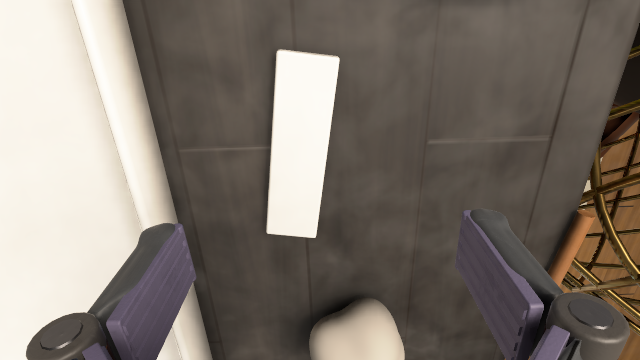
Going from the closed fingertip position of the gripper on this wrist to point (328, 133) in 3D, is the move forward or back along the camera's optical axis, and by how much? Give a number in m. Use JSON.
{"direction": "forward", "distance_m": 0.121}

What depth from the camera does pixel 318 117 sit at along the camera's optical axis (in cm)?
25.0

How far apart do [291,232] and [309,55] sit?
135 millimetres

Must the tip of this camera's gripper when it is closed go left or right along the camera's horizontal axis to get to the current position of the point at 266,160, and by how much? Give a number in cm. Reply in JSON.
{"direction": "left", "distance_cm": 4.0}

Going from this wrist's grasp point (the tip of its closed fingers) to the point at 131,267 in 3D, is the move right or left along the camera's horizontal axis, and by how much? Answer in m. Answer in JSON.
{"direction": "left", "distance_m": 0.056}

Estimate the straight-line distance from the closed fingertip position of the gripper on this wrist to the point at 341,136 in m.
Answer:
0.141

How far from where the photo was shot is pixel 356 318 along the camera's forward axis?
29.5cm

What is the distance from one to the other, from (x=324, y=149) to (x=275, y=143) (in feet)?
0.113

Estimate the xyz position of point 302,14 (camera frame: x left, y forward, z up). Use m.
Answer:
(0.011, 0.228, 0.102)

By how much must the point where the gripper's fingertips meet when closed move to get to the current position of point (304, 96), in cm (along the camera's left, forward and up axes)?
(1.1, 10.9, 7.8)

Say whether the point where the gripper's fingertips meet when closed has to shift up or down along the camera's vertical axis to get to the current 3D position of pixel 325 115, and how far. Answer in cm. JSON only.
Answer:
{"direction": "up", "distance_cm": 6.6}

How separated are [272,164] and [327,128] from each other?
0.048 meters

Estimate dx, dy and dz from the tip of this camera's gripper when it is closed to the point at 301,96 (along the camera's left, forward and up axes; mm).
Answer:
(13, 109, 78)

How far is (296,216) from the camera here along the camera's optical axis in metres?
0.286

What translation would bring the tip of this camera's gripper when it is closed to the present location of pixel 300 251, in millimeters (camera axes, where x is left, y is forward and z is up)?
(17, 177, -37)

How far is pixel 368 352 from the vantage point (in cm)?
28.0

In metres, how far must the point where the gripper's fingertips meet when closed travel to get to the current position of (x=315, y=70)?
0.137

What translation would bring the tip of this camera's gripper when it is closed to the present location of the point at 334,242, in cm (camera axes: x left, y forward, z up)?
(-1.1, 17.2, -2.9)

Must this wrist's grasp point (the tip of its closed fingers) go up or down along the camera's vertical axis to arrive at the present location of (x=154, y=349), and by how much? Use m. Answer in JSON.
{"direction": "down", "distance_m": 0.025}

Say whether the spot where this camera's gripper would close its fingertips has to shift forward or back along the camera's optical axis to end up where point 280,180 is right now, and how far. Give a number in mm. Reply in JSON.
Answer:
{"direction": "forward", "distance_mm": 137}
